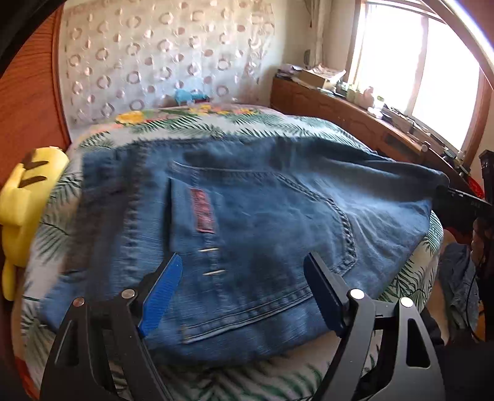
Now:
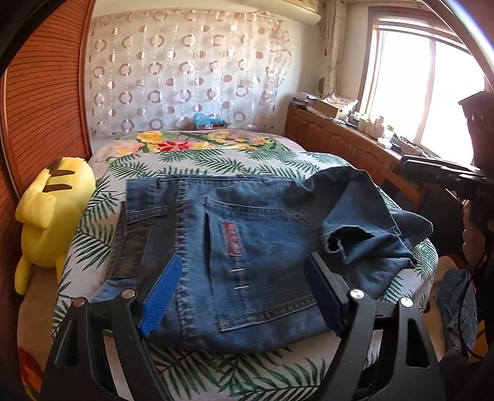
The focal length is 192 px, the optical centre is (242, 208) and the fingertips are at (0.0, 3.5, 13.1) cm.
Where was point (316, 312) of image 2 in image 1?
[316, 307]
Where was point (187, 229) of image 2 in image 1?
[143, 202]
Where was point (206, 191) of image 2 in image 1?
[172, 156]
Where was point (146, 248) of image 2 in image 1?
[101, 231]
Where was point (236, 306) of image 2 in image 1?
[207, 303]
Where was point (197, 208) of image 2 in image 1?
[157, 175]
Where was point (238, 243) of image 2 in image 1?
[210, 215]
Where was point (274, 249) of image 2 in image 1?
[258, 221]
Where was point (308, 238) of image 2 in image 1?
[301, 205]
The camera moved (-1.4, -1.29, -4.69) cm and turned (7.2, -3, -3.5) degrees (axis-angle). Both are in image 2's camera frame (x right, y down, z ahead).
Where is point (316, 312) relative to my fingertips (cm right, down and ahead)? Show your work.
In image 1: (316, 307)
Lens distortion: too large to triangulate
Estimated depth ≈ 13.8 cm
Right of the camera ≈ 6.3 cm
Down from the camera ≈ 9.0 cm
Offset = (right, down, depth) − fingertips = (6.3, 9.0, 13.8) − (0.0, 3.5, 13.1) = (6.3, 5.5, 0.7) cm
Between the fingers? no
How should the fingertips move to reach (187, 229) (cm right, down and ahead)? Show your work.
In image 1: (143, 202)
Lens distortion: too large to triangulate
Estimated depth ≈ 18.0 cm
Right of the camera ≈ -5.3 cm
Down from the camera ≈ 2.1 cm
Offset = (right, down, depth) − fingertips = (-5.3, 2.1, 18.0) − (0.0, 3.5, 13.1) = (-5.3, -1.4, 4.9) cm
Between the fingers? no
